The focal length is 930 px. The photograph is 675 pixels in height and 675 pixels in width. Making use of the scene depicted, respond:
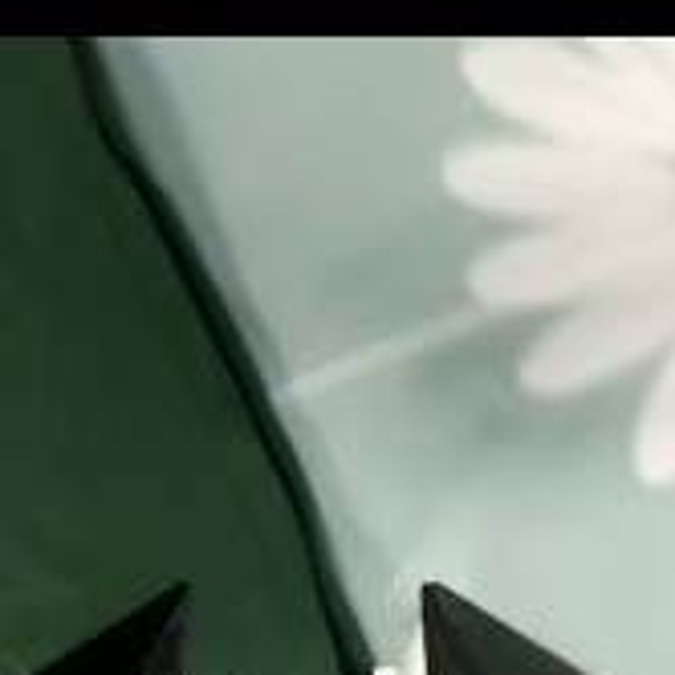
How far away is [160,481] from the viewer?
25.7cm

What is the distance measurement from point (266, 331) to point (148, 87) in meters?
0.061

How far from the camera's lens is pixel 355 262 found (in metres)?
0.204

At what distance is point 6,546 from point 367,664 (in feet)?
0.434

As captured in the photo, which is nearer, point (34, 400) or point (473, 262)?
point (473, 262)

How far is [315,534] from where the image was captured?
0.783 ft

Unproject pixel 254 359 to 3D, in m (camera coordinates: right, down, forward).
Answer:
(-0.020, 0.005, 0.227)

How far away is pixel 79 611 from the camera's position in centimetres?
29.8

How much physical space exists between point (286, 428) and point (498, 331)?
0.063m

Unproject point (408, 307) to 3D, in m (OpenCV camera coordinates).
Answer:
(0.015, -0.006, 0.201)

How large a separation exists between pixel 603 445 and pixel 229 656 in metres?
0.138

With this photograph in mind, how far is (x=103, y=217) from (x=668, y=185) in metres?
0.132

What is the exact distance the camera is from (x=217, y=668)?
0.904 ft

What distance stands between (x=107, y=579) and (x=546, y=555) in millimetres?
144

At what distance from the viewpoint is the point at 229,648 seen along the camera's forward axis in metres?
0.270

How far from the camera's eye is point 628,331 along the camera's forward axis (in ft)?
0.595

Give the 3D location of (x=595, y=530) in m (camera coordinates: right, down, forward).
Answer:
(0.056, 0.042, 0.201)

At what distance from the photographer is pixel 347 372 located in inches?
8.47

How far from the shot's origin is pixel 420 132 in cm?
18.8
